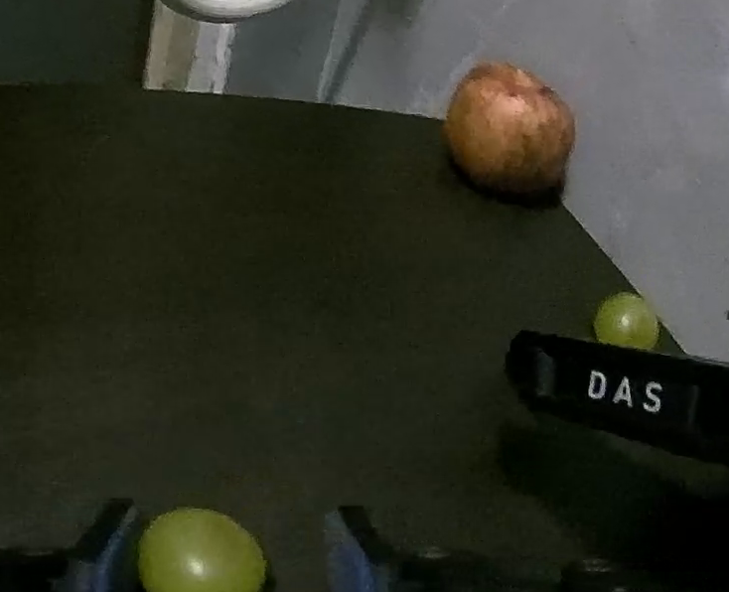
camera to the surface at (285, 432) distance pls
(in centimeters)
20.3 cm

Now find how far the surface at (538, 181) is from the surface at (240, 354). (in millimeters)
189 mm

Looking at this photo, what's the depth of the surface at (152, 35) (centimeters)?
63.3 cm

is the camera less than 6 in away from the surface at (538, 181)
No

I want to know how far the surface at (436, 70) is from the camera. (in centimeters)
48.7 cm

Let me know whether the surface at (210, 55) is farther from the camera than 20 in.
Yes

